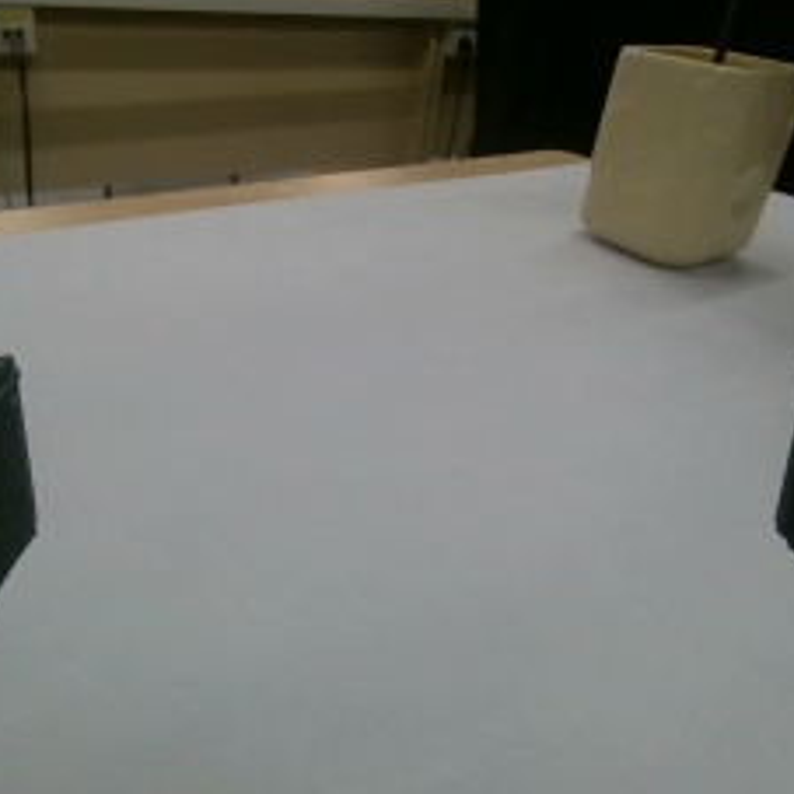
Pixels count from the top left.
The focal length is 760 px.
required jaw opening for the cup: 10 cm
